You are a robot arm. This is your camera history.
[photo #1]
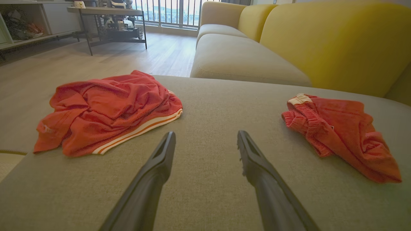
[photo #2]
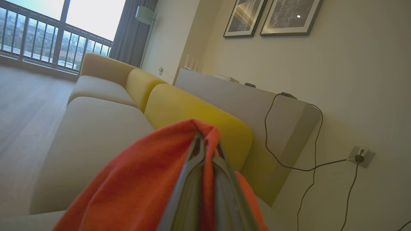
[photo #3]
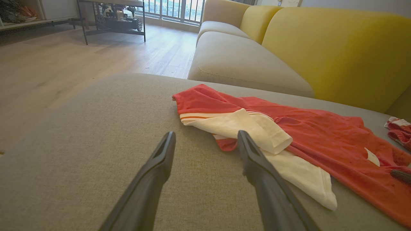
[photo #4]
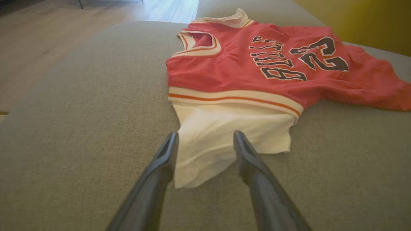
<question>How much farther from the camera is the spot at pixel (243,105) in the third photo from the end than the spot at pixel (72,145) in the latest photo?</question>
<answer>90.5 centimetres</answer>
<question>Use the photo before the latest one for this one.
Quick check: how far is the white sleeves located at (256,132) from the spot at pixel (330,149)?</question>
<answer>14.8 centimetres</answer>
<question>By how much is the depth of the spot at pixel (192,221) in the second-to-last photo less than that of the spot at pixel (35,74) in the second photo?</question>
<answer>195.9 centimetres</answer>
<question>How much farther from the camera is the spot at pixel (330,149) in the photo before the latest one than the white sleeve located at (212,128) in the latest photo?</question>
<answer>10.9 centimetres</answer>
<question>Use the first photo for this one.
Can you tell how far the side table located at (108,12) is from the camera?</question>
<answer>151.4 centimetres</answer>
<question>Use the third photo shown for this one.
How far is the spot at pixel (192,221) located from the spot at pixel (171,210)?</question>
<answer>2.4 centimetres</answer>
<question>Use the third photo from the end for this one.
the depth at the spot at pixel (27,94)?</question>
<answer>152.6 centimetres</answer>
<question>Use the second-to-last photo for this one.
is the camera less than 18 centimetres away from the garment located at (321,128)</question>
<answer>no</answer>
